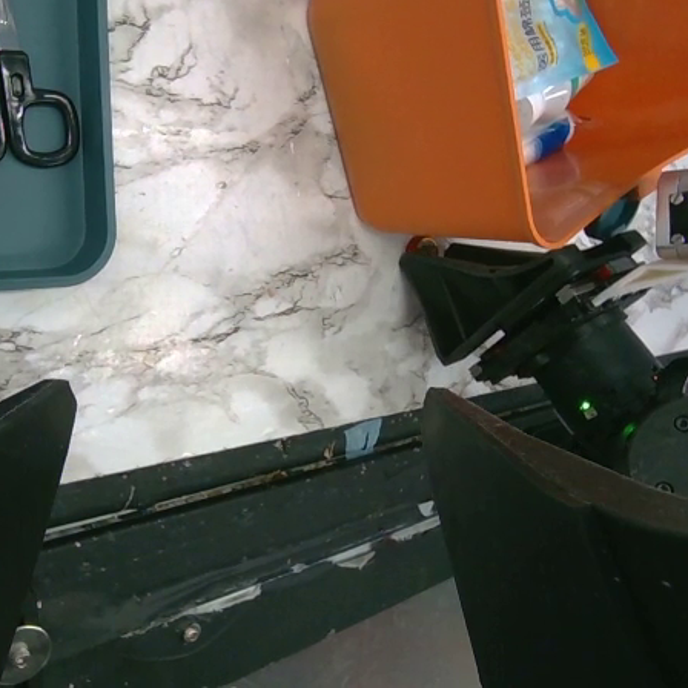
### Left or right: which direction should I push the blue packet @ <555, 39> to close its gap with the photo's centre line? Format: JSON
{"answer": "left"}

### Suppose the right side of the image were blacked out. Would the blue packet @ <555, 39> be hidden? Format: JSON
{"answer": "yes"}

